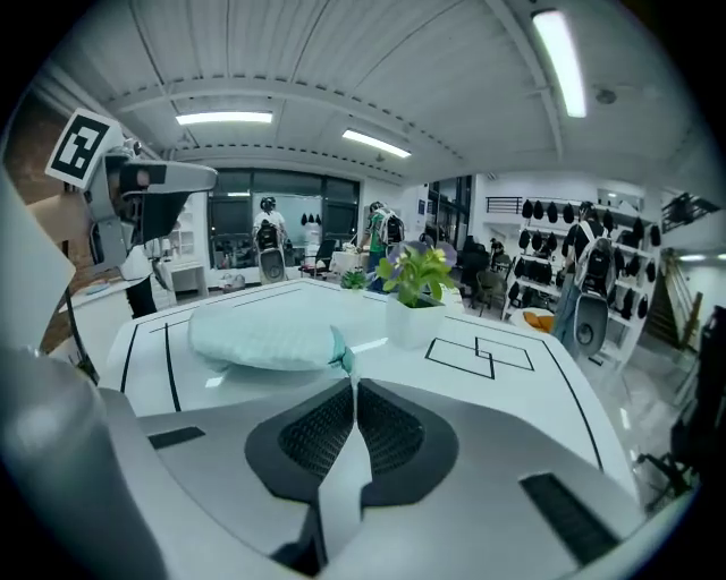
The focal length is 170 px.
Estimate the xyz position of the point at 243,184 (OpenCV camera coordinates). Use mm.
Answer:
(-2407, -2286, 2795)

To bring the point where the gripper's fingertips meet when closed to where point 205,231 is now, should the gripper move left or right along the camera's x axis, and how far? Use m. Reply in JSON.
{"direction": "left", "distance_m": 2.954}

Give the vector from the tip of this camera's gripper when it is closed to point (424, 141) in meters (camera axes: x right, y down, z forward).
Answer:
(1.102, -2.627, 2.103)

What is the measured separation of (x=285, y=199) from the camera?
3309mm

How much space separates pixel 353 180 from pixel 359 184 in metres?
0.174

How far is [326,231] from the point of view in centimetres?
393.3

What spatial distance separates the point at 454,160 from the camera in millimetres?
2625

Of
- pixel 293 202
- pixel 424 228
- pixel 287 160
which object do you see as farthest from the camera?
pixel 424 228

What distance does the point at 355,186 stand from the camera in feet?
12.882

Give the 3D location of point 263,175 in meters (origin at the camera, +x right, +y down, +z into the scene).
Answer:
(-2.032, -2.534, 2.935)

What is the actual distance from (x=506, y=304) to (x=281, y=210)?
4.499m

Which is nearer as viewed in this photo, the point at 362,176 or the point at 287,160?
the point at 287,160

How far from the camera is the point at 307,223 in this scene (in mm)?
3484

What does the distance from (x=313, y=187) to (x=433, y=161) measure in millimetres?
2670

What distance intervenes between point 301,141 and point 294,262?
2500 millimetres

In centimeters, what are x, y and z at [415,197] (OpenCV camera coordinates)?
(160.1, -275.3, 438.7)

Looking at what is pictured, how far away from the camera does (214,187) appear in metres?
2.520

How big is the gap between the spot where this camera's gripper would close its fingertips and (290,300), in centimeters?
36.4

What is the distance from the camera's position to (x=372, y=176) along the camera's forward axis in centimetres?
363.5

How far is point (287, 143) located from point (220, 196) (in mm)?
1710

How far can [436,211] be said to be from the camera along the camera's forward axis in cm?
479.3

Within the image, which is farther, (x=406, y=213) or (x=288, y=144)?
(x=406, y=213)

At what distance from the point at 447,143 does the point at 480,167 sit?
88.6 cm

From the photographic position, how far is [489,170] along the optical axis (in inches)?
93.21

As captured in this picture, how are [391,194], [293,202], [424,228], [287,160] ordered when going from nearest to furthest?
1. [287,160]
2. [293,202]
3. [391,194]
4. [424,228]
